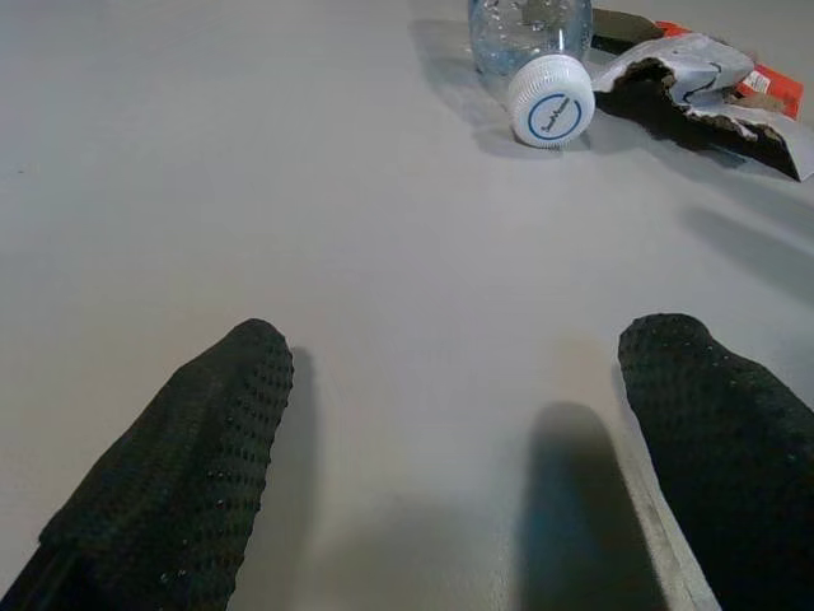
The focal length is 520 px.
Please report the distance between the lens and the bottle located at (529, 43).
199 mm.

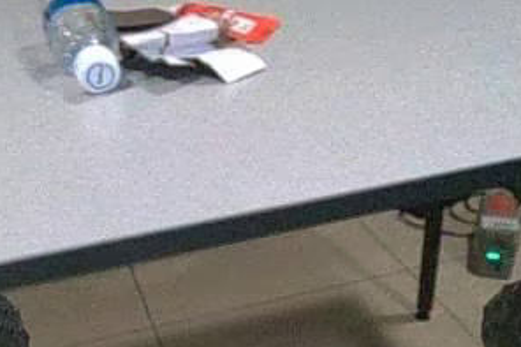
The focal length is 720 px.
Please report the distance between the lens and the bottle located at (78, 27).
529 mm.

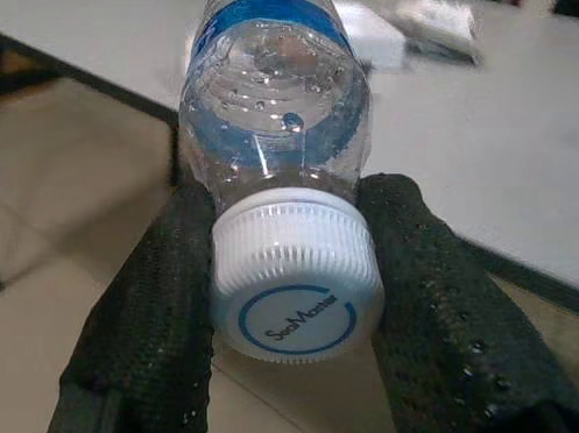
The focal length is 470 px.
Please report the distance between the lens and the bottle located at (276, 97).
100 mm.

